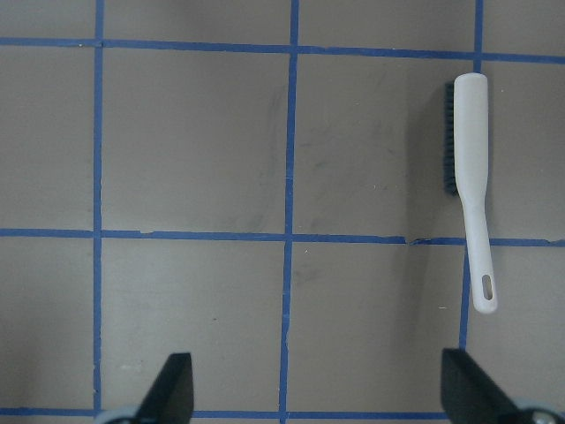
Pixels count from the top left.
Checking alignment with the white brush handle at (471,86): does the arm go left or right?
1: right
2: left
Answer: 1
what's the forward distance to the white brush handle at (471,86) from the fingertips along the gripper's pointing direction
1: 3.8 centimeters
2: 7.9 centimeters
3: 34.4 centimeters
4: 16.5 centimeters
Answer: 3
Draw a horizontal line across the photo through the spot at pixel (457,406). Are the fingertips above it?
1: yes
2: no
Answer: 1
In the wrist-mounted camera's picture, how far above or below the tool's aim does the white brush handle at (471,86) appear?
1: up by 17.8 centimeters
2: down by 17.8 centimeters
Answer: 1
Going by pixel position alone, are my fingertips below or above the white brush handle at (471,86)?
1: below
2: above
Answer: 1
